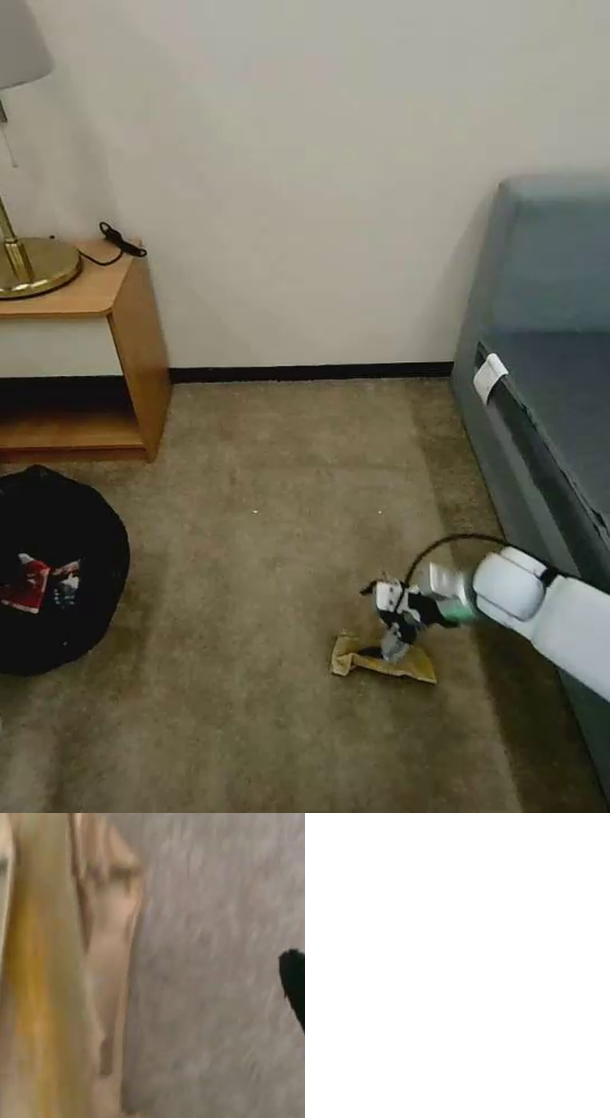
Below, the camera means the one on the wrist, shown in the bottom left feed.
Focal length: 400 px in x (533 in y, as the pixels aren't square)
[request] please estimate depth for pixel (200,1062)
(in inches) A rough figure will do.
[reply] 7 in
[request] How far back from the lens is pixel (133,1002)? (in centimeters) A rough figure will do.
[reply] 18 cm
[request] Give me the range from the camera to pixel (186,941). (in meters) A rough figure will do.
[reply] 0.19 m
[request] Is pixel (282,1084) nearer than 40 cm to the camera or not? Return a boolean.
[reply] true
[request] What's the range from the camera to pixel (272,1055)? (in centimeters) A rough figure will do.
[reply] 20 cm
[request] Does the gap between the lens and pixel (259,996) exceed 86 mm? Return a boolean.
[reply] true
